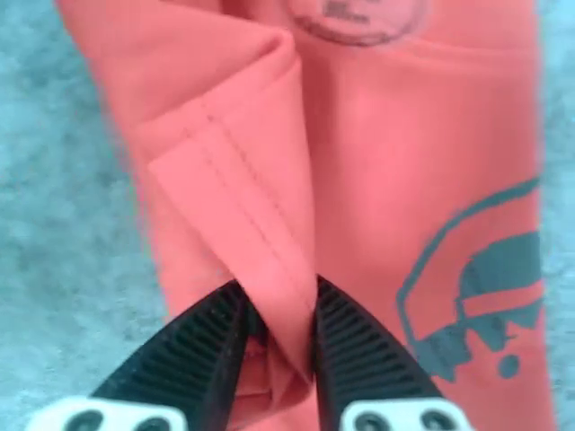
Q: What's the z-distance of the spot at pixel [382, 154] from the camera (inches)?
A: 5.0
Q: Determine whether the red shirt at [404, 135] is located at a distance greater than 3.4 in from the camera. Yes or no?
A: Yes
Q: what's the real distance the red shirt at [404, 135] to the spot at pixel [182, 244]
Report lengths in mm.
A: 78
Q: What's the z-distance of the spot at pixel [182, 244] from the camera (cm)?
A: 13.2
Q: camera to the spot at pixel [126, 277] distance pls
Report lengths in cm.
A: 14.6
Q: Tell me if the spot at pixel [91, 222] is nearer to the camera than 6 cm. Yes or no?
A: No
